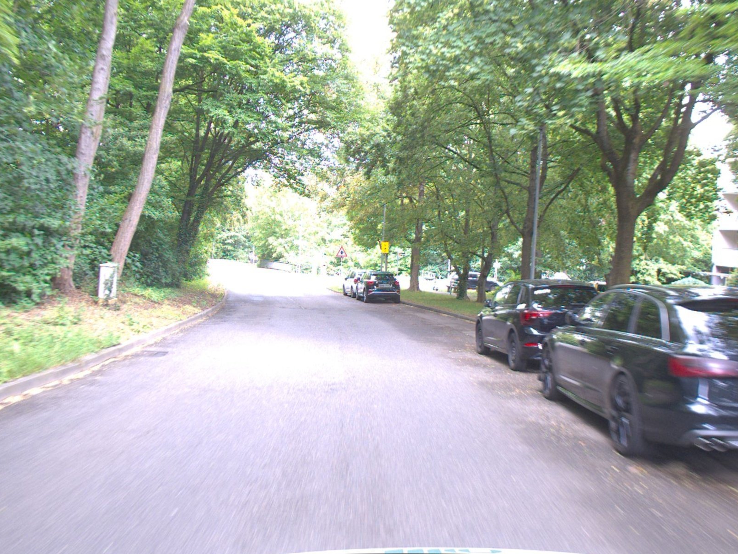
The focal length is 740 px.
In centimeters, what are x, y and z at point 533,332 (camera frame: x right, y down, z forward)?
(261, 83, 1169)

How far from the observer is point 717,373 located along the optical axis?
216 inches

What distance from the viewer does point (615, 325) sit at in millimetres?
7438

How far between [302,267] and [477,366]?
66.1m

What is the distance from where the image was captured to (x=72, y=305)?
18246mm

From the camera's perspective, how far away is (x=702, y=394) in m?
5.58

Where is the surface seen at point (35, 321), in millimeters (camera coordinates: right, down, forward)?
(-6351, 795, 14518)

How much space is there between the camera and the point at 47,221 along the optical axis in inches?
632

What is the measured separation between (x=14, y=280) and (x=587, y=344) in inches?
471

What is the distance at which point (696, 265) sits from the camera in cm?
5272

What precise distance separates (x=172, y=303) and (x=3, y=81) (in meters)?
9.75

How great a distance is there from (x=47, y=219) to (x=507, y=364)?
10204 mm

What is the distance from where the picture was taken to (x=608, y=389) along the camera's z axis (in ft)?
23.5

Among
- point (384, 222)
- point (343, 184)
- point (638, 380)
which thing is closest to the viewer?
point (638, 380)

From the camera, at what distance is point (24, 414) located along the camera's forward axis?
808cm

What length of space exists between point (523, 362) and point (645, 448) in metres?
5.78

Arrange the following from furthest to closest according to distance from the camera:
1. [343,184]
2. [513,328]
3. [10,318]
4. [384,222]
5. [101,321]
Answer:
[384,222], [343,184], [101,321], [10,318], [513,328]

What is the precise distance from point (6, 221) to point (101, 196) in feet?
29.9

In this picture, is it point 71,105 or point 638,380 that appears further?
point 71,105

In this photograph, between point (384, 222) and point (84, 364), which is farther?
point (384, 222)

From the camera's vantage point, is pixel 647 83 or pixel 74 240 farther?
pixel 74 240

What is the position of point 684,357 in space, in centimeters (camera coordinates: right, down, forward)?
(245, 59, 568)

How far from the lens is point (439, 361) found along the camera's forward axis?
13.2 metres
